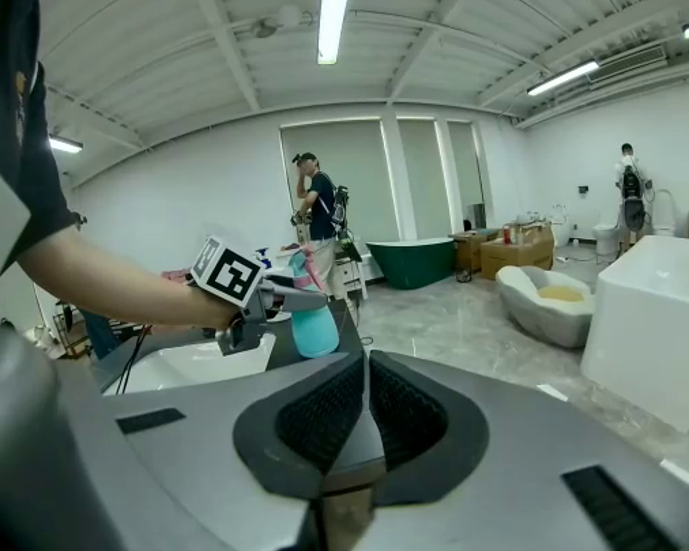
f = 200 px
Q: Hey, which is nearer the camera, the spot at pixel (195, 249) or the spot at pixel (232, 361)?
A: spot at pixel (232, 361)
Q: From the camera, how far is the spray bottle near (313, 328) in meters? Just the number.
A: 0.36
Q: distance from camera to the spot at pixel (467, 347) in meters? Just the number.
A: 1.35
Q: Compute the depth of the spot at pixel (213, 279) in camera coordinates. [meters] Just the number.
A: 0.24
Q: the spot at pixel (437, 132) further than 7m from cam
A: No.
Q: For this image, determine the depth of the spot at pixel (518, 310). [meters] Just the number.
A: 1.19
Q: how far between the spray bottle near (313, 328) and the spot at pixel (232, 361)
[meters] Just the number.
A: 0.24
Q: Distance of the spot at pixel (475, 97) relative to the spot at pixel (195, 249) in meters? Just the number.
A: 5.32
